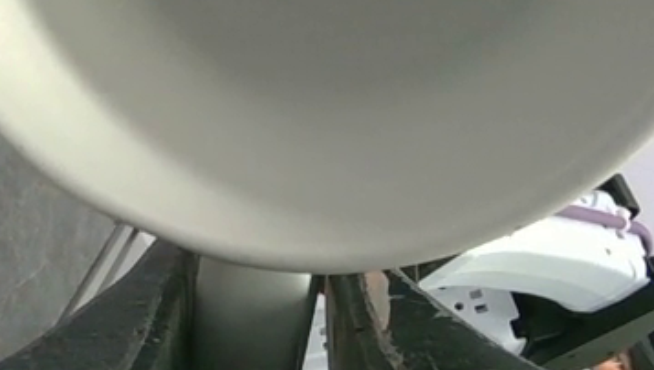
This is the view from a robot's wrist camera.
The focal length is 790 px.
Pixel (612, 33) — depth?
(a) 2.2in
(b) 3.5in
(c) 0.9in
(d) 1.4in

(b) 3.5in

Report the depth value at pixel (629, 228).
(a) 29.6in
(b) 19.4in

(b) 19.4in

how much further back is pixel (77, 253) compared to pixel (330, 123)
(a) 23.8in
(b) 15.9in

(a) 23.8in

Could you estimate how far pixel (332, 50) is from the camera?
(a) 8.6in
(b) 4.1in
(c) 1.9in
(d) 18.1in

(b) 4.1in

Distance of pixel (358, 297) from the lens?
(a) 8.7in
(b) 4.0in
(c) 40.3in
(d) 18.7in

(b) 4.0in

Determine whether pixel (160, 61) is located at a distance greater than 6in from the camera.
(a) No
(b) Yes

(a) No

